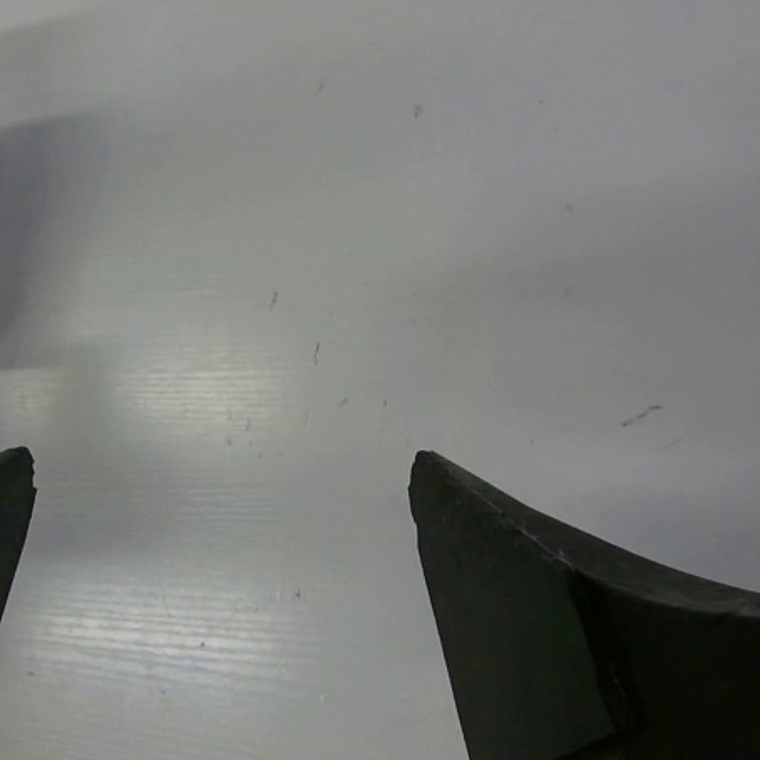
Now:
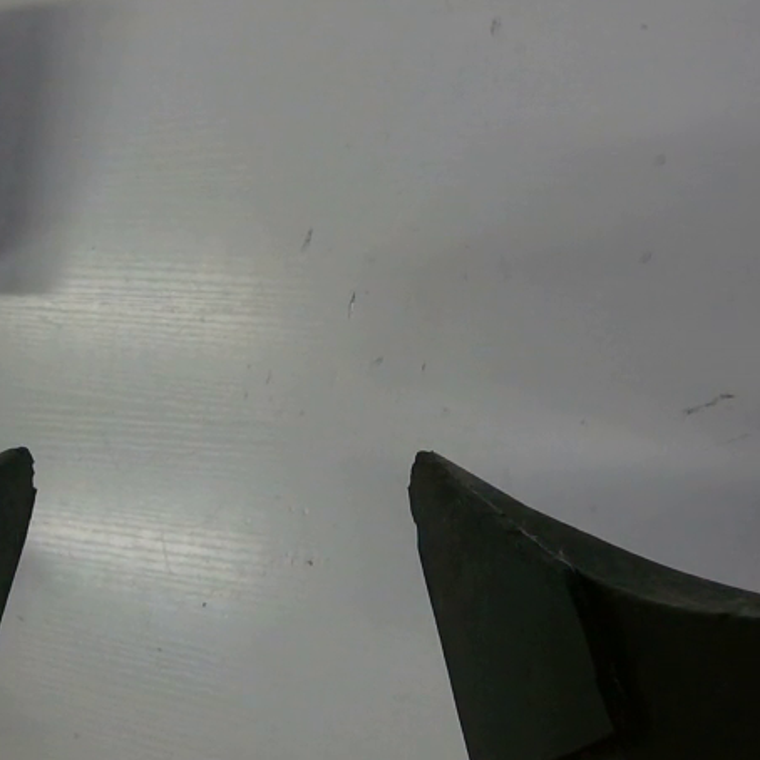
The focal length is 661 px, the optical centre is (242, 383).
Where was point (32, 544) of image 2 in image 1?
[39, 599]
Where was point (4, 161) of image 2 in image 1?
[7, 253]
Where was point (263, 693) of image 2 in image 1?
[263, 729]
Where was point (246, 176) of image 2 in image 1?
[217, 250]
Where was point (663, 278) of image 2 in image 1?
[586, 308]
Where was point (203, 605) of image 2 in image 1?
[201, 645]
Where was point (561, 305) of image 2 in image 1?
[500, 339]
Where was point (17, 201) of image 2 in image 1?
[19, 286]
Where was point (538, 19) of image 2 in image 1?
[453, 102]
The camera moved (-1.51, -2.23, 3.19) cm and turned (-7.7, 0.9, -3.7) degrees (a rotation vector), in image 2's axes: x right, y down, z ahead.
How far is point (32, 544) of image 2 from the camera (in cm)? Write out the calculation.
Match in image 1: (39, 599)
Lens distortion: small
With the camera's turn undone = (39, 599) rotated by (7.7, -0.9, 3.7) degrees = (24, 492)
Disparity in y = 492 - 544 = -52 px
Pixels from centre = 492 - 383 = 109 px
Depth = (focal length * move down - pixels from centre * move ahead) / disparity = (661 * (-2.23) - 109 * 3.19) / (-52) = (-1474.03 - 347.71) / (-52) = -1821.74 / (-52) = 35.0 cm
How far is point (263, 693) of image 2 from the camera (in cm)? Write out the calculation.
Match in image 1: (263, 729)
Lens distortion: small
With the camera's turn undone = (263, 729) rotated by (7.7, -0.9, 3.7) degrees = (233, 623)
Disparity in y = 623 - 693 = -70 px
Pixels from centre = 623 - 383 = 240 px
Depth = (focal length * move down - pixels from centre * move ahead) / disparity = (661 * (-2.23) - 240 * 3.19) / (-70) = (-1474.03 - 765.6) / (-70) = -2239.63 / (-70) = 32.0 cm
